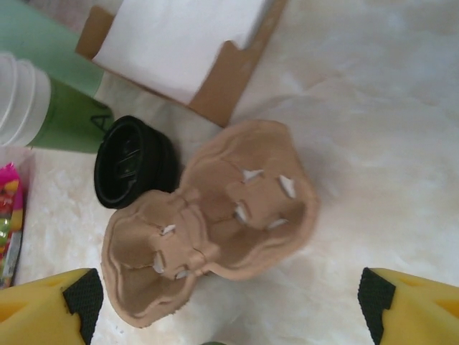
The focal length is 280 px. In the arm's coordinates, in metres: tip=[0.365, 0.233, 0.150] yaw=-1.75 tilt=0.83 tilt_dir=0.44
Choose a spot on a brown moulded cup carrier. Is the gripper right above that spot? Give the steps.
Brown moulded cup carrier: at (215, 215)
Where the gripper would land: (330, 254)
Offset right in the image ≈ -0.084 m
Offset up in the image ≈ 0.030 m
Image right, in the arm's axes = (cos(yaw), sin(yaw)) = (cos(-1.75), sin(-1.75)) = (-0.178, -0.984)
Image up, in the arm's axes = (-sin(yaw), cos(yaw)) = (0.984, -0.178)
Move = offset right × image right + offset up × image up = -0.084 × (-0.178, -0.984) + 0.030 × (0.984, -0.178) = (0.044, 0.077) m
Target = tip + move = (0.365, 0.233) + (0.044, 0.077) = (0.409, 0.310) m
Distance to move = √(0.044² + 0.077²) = 0.089 m
Lined up (within 0.02 m)? 0.089 ≥ 0.02, so no
